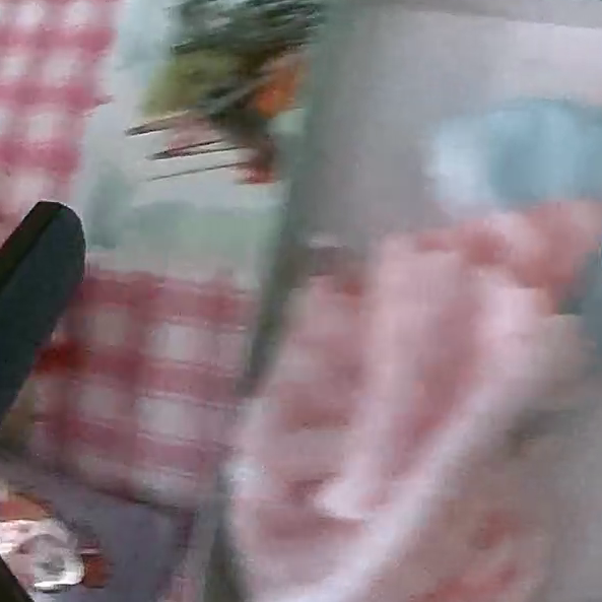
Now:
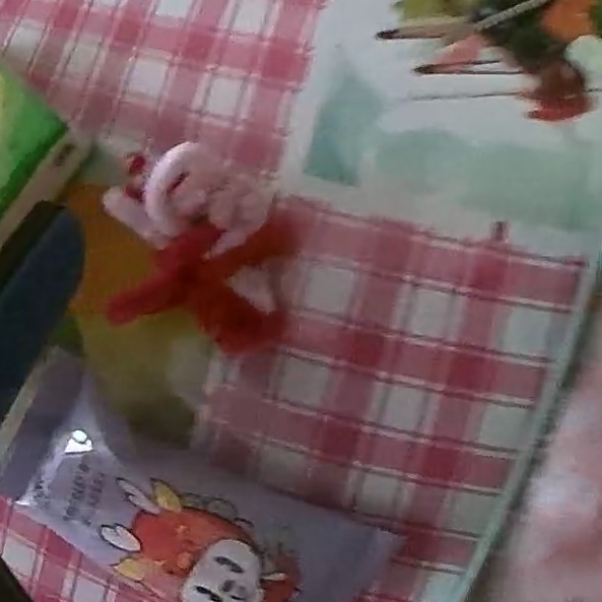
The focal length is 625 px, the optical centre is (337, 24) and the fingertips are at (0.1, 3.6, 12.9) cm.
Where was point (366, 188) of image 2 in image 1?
[124, 250]
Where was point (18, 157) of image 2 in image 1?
out of view
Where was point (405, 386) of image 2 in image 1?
[164, 399]
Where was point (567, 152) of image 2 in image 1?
[273, 208]
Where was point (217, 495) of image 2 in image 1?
[34, 485]
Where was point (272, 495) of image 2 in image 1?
[79, 488]
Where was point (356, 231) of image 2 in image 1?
[120, 284]
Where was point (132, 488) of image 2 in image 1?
out of view
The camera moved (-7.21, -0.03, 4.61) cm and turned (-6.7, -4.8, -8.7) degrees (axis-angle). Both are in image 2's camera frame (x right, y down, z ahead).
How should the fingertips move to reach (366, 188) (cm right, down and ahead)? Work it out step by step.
Match in image 1: (124, 250)
Lens distortion: too large to triangulate
Depth by eye ≈ 16.0 cm
Right of the camera = (x - centre x) × depth / focal length = (366 - 337) × 16.0 / 625 = 0.7 cm
Down from the camera = (y - centre y) × depth / focal length = (188 - 24) × 16.0 / 625 = 4.2 cm
From the fingertips = (right, down, depth) - fingertips = (0.7, 4.2, 16.0) - (0.1, 3.6, 12.9) = (0.6, 0.6, 3.1) cm
Would closing now pinch that exact spot? no
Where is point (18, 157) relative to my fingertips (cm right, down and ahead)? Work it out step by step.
Match in image 1: out of view, so can't triangulate
Depth by eye ≈ 14.9 cm
Right of the camera ≈ -8.5 cm
Down from the camera ≈ 3.6 cm
From the fingertips = (right, down, depth) - fingertips = (-8.5, 3.6, 14.9) - (0.1, 3.6, 12.9) = (-8.6, 0.0, 2.0) cm
Would closing now pinch that exact spot? no
